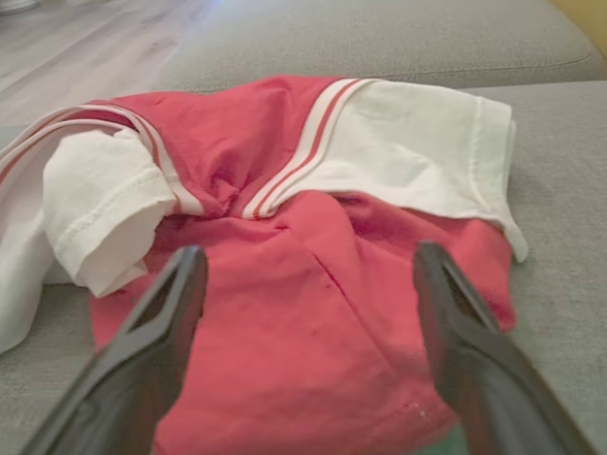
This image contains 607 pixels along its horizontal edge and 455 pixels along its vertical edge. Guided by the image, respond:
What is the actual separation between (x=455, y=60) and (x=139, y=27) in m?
2.119

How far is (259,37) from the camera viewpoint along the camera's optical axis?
63.1 cm

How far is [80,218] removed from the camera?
184 millimetres

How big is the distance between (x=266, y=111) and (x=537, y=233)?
5.66 inches

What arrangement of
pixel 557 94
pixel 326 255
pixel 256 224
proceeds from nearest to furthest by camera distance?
pixel 326 255
pixel 256 224
pixel 557 94

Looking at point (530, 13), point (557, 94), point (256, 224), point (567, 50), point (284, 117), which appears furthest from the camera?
point (530, 13)

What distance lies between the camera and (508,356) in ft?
0.251

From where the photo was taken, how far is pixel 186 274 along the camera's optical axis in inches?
3.86

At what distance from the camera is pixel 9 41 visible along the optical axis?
92.63 inches

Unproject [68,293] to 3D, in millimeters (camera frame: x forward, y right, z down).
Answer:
(229, -106, 30)

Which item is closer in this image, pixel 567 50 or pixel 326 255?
pixel 326 255

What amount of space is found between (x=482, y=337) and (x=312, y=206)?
122 millimetres

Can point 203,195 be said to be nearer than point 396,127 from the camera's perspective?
Yes

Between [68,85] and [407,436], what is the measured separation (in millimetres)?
1873

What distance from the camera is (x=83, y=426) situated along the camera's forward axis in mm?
67

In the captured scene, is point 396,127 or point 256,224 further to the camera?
point 396,127

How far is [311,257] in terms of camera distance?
17.3 centimetres

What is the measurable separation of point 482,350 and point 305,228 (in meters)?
0.114

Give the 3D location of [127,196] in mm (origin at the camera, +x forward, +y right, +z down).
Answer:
(184, -64, -11)

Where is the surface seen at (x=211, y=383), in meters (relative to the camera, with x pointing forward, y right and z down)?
(0.159, -0.029, 0.048)

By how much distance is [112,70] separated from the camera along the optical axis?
70.55 inches

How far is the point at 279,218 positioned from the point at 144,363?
139 millimetres

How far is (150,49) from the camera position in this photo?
1.967 m
